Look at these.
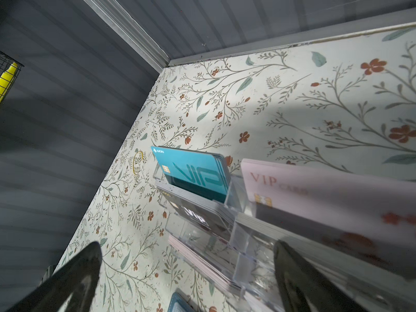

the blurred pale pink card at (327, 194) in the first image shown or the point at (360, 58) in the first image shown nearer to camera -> the blurred pale pink card at (327, 194) in the first image shown
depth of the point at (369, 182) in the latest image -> 3.1 inches
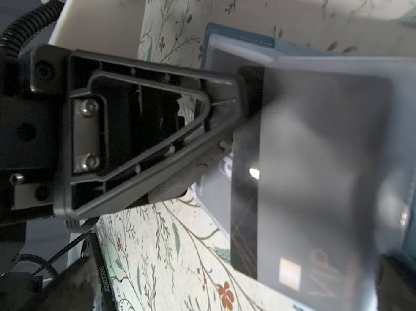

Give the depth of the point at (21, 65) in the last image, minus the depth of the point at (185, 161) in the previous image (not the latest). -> -1.1 inches
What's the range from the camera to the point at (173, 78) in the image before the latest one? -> 18.6 inches
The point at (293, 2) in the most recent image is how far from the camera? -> 5.1 inches
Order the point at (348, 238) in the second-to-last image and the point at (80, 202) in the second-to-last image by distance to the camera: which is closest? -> the point at (348, 238) in the second-to-last image
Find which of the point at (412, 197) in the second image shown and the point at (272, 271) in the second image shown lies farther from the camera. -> the point at (272, 271) in the second image shown
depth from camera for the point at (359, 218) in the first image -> 3.4 inches
